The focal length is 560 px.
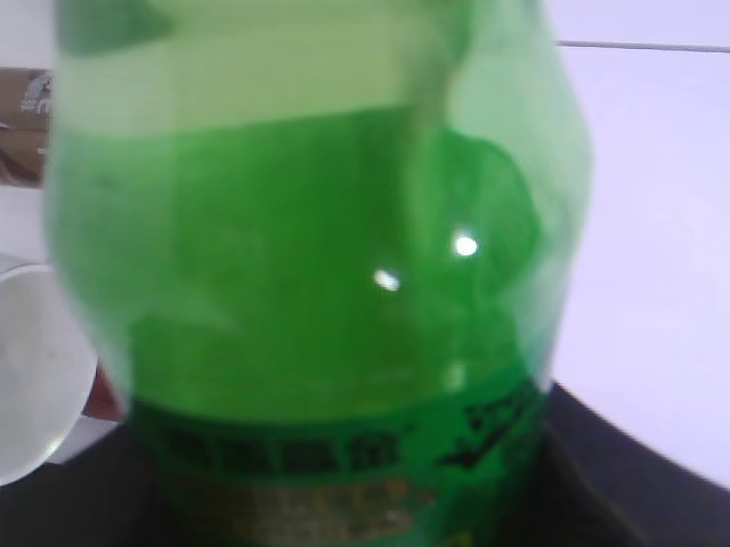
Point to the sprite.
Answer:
(321, 286)

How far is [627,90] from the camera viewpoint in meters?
0.312

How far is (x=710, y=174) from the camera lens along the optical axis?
12.25 inches

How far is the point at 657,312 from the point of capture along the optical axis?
0.327 m

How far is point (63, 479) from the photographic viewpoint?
2.70 inches

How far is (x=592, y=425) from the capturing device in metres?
0.080

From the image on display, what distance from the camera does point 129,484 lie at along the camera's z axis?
0.067 m

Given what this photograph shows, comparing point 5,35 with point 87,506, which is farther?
point 5,35

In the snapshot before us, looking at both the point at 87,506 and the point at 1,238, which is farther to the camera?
the point at 1,238

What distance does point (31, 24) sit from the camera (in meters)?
0.261

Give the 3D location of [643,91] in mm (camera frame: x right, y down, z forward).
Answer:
(152, -89, 310)

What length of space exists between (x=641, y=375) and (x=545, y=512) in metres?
0.305

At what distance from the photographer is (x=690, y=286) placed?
1.056ft

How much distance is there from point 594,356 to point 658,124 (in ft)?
0.450

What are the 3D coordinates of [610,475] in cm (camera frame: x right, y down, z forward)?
(2.9, 2.7, 6.7)

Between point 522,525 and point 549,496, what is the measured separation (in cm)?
1.3
